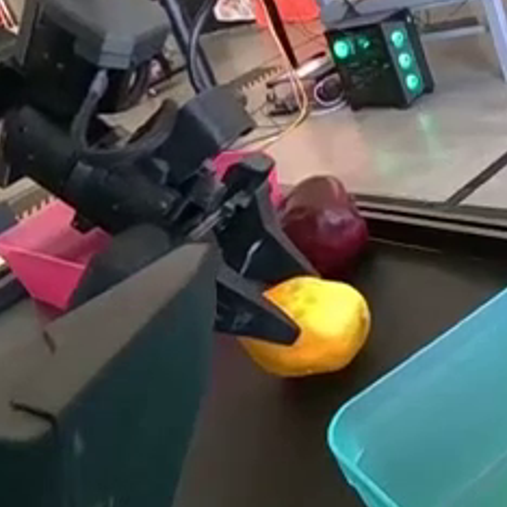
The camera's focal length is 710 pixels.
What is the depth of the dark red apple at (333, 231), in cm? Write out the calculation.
Real span ≈ 7.0 cm
Opposite edges: (295, 187), (357, 259)
Apparent span = √((357 - 295)² + (259 - 187)²) = 95 px
Distance from the camera = focal length × real span / apparent span = 710 × 7.0 / 95 = 52.3 cm
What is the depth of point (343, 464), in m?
0.252
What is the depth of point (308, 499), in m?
0.323
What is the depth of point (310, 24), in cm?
468.8
